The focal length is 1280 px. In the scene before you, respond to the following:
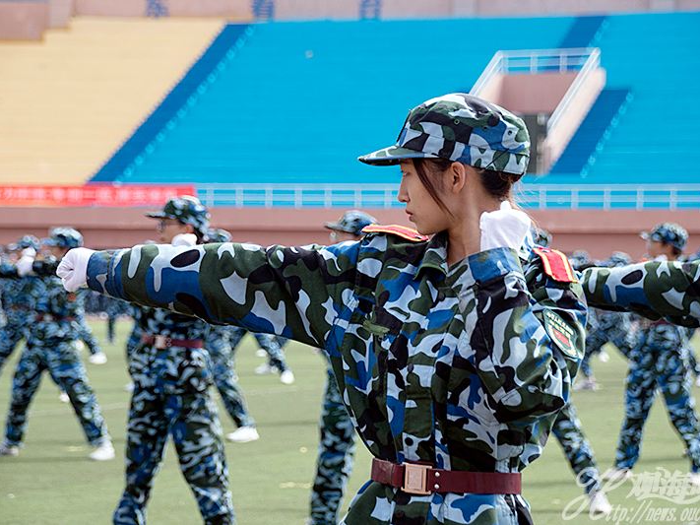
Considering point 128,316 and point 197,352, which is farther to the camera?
point 128,316

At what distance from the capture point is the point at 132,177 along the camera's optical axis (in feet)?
120

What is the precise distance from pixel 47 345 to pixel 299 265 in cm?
796

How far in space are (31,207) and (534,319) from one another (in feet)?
104

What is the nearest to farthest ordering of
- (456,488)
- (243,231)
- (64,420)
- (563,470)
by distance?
1. (456,488)
2. (563,470)
3. (64,420)
4. (243,231)

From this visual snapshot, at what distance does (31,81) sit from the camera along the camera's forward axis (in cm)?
4214

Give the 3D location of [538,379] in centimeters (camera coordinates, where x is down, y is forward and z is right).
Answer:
(26, 287, 42)

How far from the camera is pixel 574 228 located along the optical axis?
29494 mm

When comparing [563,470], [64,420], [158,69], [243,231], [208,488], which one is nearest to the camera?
[208,488]

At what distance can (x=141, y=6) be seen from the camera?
4602 centimetres

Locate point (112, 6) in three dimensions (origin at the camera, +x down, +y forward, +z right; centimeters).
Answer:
(-914, 4588, -847)

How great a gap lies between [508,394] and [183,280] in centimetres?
89

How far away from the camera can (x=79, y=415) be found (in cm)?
1058

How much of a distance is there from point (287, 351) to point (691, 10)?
23223 mm

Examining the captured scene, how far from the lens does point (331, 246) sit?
323 cm

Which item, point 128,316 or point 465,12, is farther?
point 465,12

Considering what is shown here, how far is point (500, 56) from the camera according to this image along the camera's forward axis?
123 feet

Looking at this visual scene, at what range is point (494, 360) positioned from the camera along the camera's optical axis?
2865 millimetres

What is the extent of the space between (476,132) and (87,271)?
1.04 metres

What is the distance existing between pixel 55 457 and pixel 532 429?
8.20 m

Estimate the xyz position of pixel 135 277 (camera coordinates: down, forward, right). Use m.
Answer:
(0.04, 3.25, -0.54)

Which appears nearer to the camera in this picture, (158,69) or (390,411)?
(390,411)

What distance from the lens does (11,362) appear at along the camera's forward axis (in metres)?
20.7
